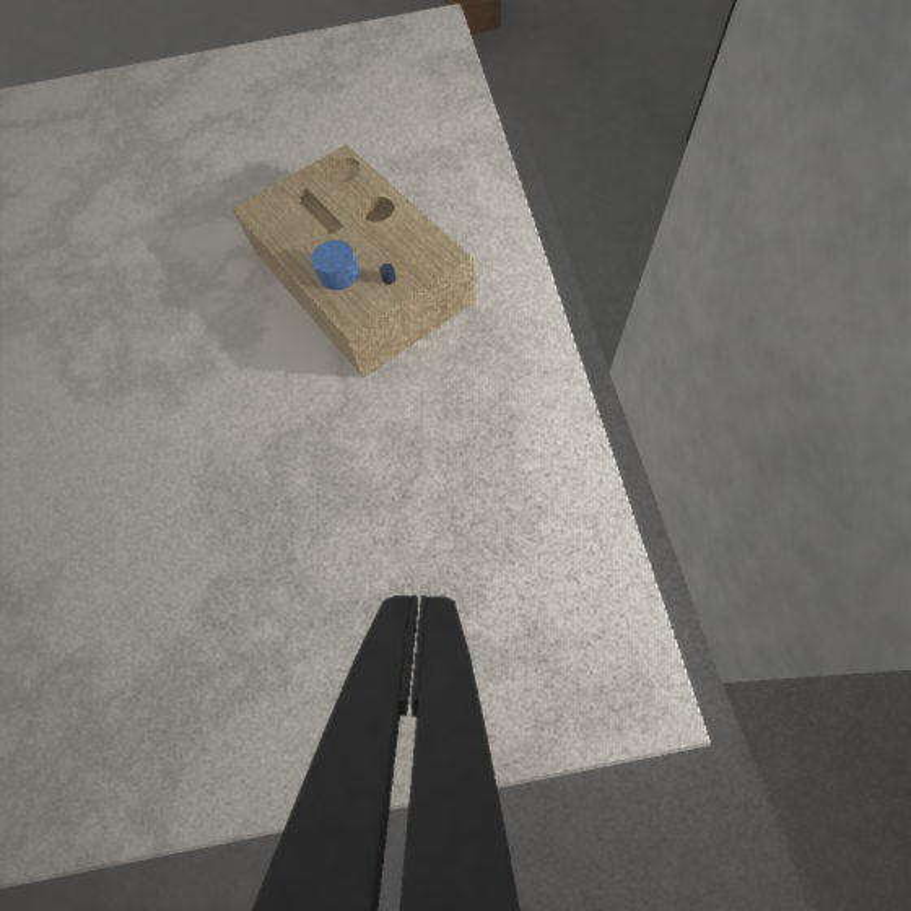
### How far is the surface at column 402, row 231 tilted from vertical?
90°

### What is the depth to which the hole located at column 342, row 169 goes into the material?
0.5 cm

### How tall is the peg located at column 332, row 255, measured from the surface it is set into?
1.8 cm

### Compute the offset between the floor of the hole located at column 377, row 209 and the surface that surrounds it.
1.4 cm

